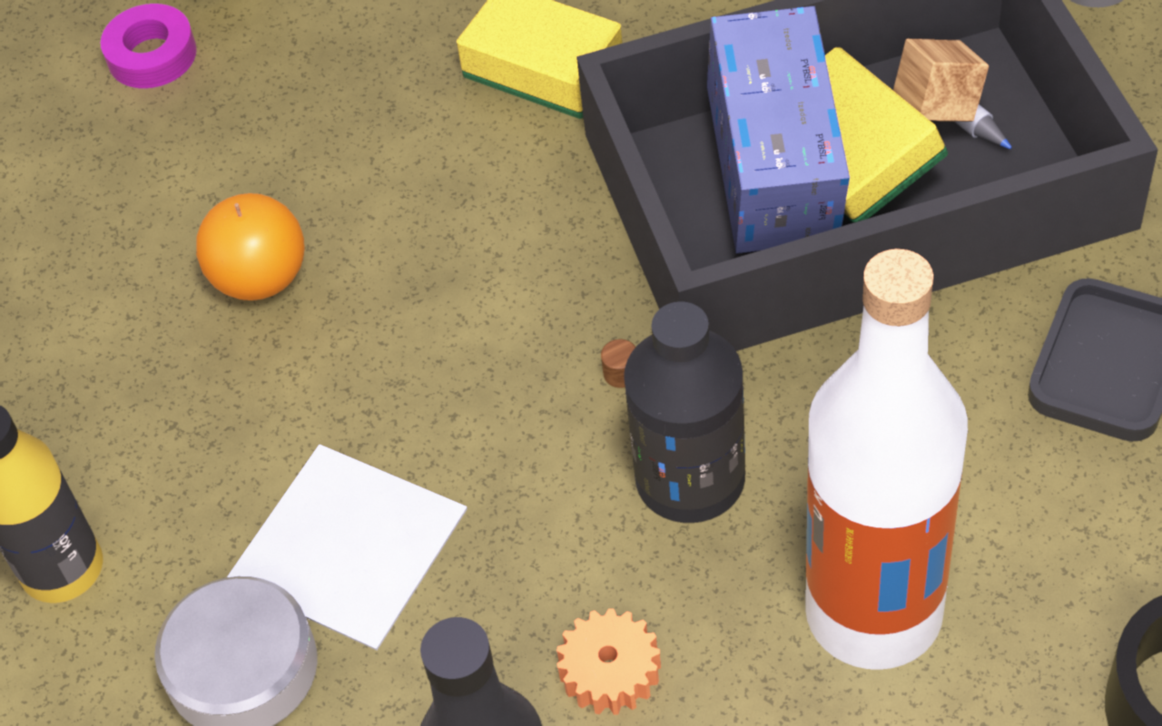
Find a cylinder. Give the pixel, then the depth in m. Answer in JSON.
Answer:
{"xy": [615, 361], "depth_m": 1.244}

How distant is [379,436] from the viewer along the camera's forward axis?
4.109 feet

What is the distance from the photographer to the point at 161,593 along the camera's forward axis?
1.201 meters

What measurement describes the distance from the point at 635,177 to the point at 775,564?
0.820ft

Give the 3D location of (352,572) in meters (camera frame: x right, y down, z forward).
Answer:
(-0.131, 0.120, 1.196)

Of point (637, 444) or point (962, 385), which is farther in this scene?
point (962, 385)

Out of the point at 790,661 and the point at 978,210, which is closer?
the point at 790,661

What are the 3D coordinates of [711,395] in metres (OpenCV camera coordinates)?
(0.069, 0.017, 1.114)

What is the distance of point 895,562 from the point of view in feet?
3.421

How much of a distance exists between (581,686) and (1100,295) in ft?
1.331

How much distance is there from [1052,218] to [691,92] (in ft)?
0.824

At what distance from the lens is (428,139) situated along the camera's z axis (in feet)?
4.553

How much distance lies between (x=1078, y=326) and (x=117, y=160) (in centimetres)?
63.7

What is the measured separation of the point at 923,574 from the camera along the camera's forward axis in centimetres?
106.3

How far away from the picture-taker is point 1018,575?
1164mm

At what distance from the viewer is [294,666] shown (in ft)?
3.704

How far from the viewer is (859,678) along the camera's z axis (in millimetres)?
1135

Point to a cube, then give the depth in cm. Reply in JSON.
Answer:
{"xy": [940, 79], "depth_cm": 129.2}

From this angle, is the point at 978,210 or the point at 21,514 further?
the point at 978,210
